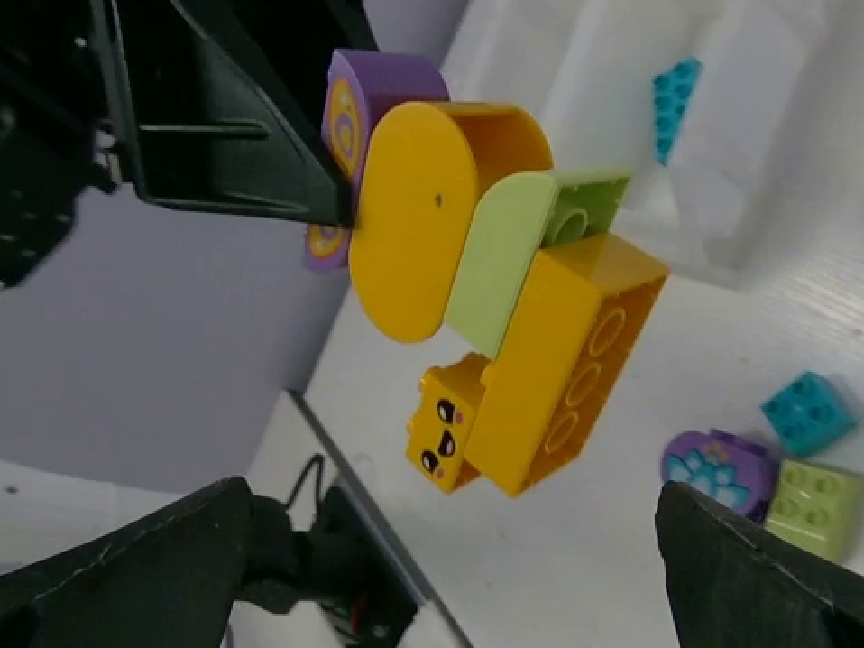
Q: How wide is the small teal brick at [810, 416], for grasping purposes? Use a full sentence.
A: The small teal brick at [810, 416] is roughly 34 mm across.
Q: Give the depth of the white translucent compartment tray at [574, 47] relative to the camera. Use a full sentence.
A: The camera depth at the white translucent compartment tray at [574, 47] is 453 mm.
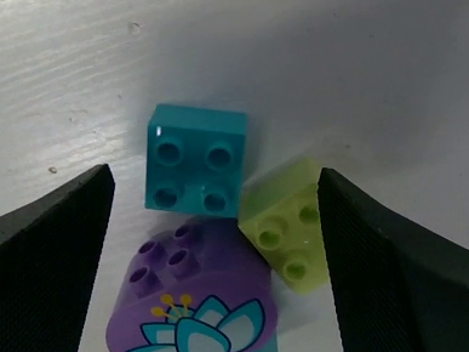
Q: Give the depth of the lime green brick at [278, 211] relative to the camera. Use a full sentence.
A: The camera depth at the lime green brick at [278, 211] is 155 mm.
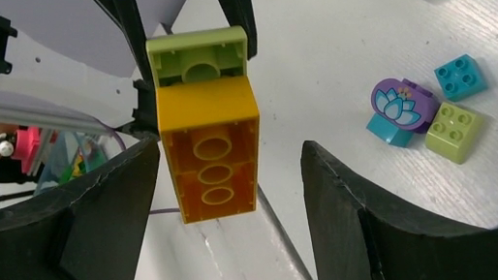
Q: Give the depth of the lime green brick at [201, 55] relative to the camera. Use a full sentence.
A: The camera depth at the lime green brick at [201, 55] is 124 mm.
